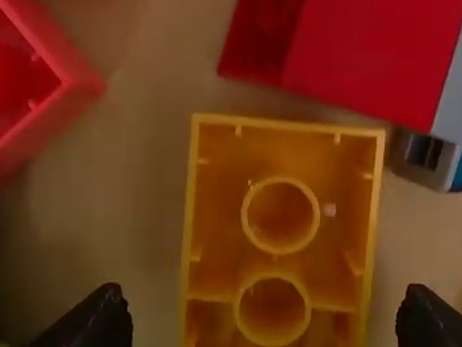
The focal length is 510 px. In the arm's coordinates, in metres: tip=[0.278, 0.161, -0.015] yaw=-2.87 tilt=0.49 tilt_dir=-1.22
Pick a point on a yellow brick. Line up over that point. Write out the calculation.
Yellow brick: at (281, 260)
Spot straight below the gripper: (261, 313)
Error right in the picture: about 0.003 m
Error up in the picture: about 0.012 m
Picture right, in the arm's axes = (cos(yaw), sin(yaw)) = (cos(-2.87), sin(-2.87)) = (-0.963, -0.268)
Picture up, in the arm's axes = (-sin(yaw), cos(yaw)) = (0.268, -0.963)
Move = error right * picture right + error up * picture up = 0.003 * (-0.963, -0.268) + 0.012 * (0.268, -0.963) = (0.000, -0.012) m
Goal = tip + move = (0.278, 0.161) + (0.000, -0.012) = (0.278, 0.149) m
Length of the move = sqrt(0.000^2 + (-0.012)^2) = 0.012 m
Already lined up (within 0.02 m)? 0.012 < 0.02, so yes
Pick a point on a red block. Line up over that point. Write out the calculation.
Red block: at (379, 19)
Spot straight below the gripper: (261, 313)
Error right in the picture: about 0.020 m
Error up in the picture: about 0.052 m
Picture right, in the arm's axes = (cos(yaw), sin(yaw)) = (cos(-2.87), sin(-2.87)) = (-0.963, -0.268)
Picture up, in the arm's axes = (-sin(yaw), cos(yaw)) = (0.268, -0.963)
Move = error right * picture right + error up * picture up = 0.020 * (-0.963, -0.268) + 0.052 * (0.268, -0.963) = (-0.005, -0.055) m
Goal = tip + move = (0.278, 0.161) + (-0.005, -0.055) = (0.273, 0.106) m
Length of the move = sqrt((-0.005)^2 + (-0.055)^2) = 0.055 m
Already lined up (within 0.02 m)? 0.055 >= 0.02, so no
